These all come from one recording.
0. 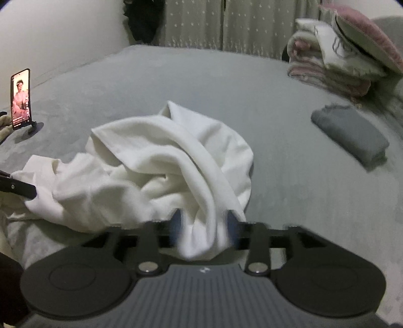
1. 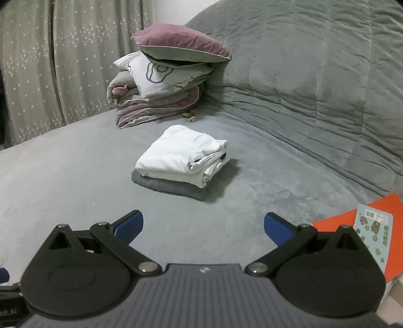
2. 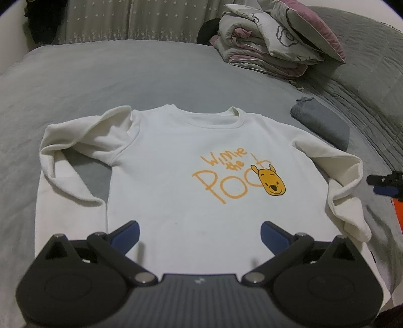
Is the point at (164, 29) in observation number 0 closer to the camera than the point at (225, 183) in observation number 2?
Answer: no
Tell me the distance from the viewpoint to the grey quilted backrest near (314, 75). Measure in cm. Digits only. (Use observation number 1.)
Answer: 40.1
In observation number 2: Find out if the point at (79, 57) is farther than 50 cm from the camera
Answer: yes
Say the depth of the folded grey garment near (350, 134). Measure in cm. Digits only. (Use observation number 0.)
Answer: 32.5
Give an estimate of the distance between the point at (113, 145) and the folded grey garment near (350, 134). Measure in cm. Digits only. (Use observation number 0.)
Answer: 46.0
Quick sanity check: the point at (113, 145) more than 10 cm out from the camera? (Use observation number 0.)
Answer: yes
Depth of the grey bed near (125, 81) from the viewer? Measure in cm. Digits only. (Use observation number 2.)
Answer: 42.9
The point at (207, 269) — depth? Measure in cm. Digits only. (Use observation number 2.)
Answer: 16.2
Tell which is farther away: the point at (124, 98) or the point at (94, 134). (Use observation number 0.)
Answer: point at (124, 98)
